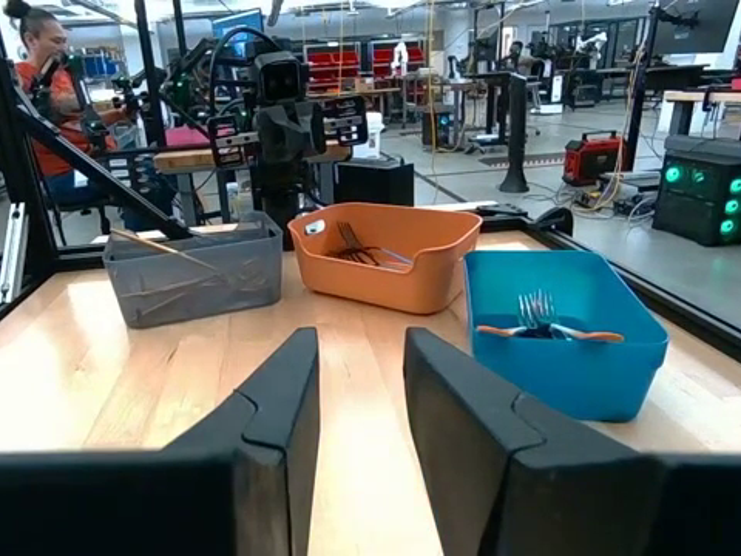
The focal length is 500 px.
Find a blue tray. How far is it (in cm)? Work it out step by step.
Pixel: (590, 377)
Edge pixels: (473, 336), (667, 336)
Apparent size = 667 - 473 = 194 px
True size ≈ 12.8 cm
Depth = focal length · true size / apparent size = 500 · 12.8 / 194 = 33.0 cm
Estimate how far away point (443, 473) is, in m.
0.083
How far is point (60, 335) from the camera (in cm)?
54.3
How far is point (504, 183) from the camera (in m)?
4.146
